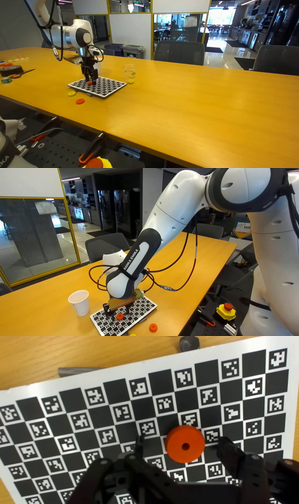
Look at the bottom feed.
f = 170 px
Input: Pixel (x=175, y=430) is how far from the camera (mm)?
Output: 157 mm
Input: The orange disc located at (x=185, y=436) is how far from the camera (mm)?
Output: 156 mm
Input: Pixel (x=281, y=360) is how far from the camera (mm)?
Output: 146 mm
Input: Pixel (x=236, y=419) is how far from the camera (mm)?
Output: 162 mm
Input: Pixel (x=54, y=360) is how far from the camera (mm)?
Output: 163 mm
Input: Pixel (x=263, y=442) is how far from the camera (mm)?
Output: 171 mm
